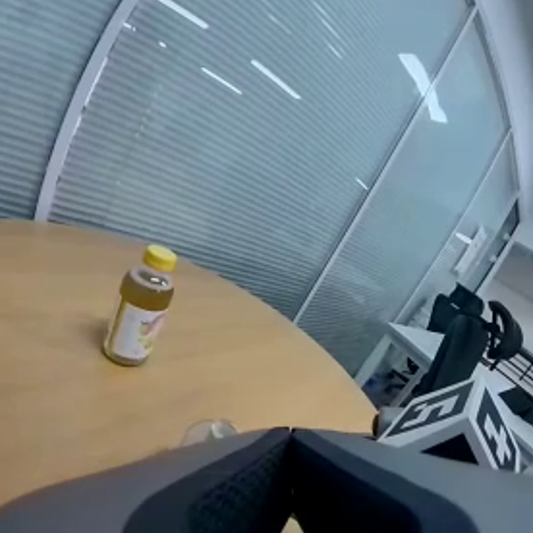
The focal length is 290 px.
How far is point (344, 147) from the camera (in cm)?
104.4
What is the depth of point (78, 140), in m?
0.56
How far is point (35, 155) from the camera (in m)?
0.52
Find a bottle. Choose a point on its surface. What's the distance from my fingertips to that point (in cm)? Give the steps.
Where the fingertips would meet: pixel (311, 423), depth ≈ 11.0 cm
Bottle: pixel (147, 286), depth ≈ 33.9 cm
Forward = object depth - fingertip depth = 33.9 - 11.0 = 22.9 cm
Right of the fingertips ≈ -18.5 cm
Down from the fingertips ≈ -5.7 cm
Total distance = √(forward² + right² + down²) = √(22.9² + (-18.5)² + (-5.7)²) = 30.0 cm
